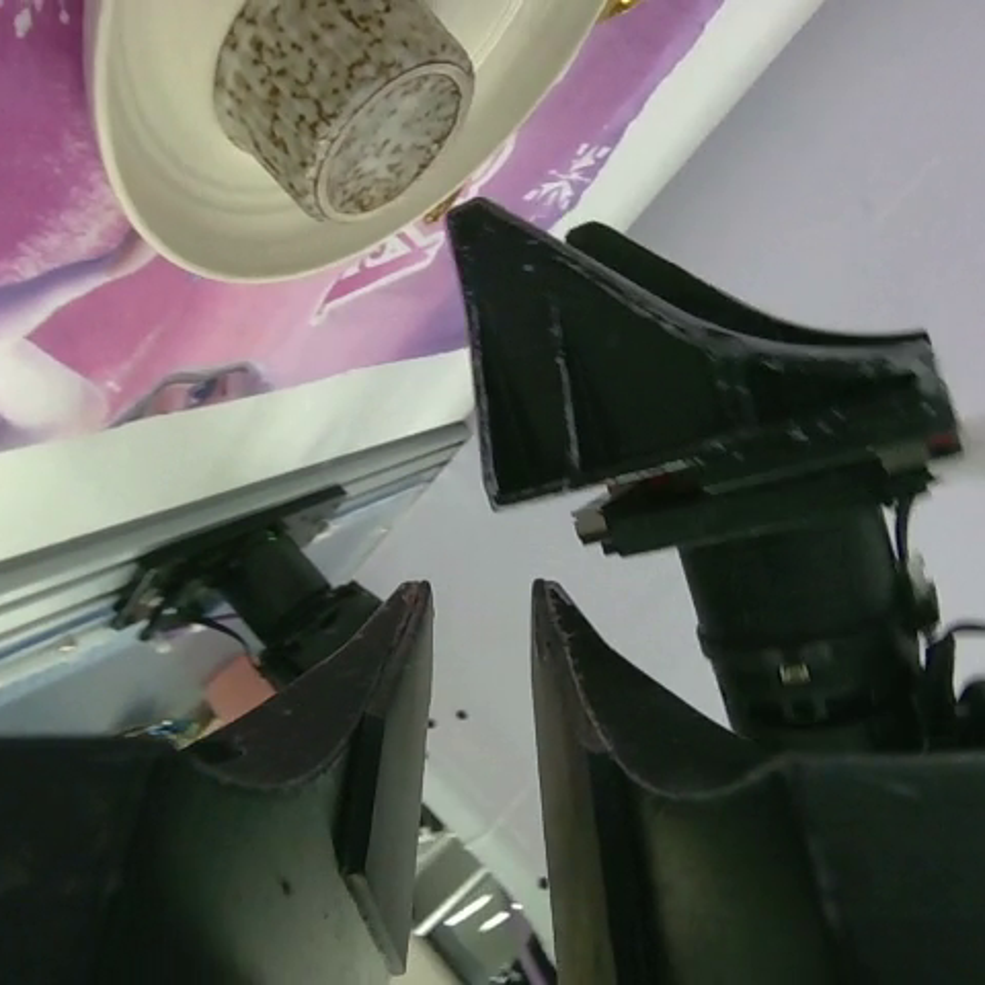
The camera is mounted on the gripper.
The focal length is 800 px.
Horizontally in the image, which side of the gripper is the plate seen at (198, 195) on? Format: JSON -> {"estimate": "left"}
The speckled cup: which way does the plate seen at (198, 195) have to move to get there, right or left? Format: JSON -> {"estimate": "right"}
Does the gripper undershoot the speckled cup with its fingertips when it advances 20 cm in its pointing direction? Format: JSON -> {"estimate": false}
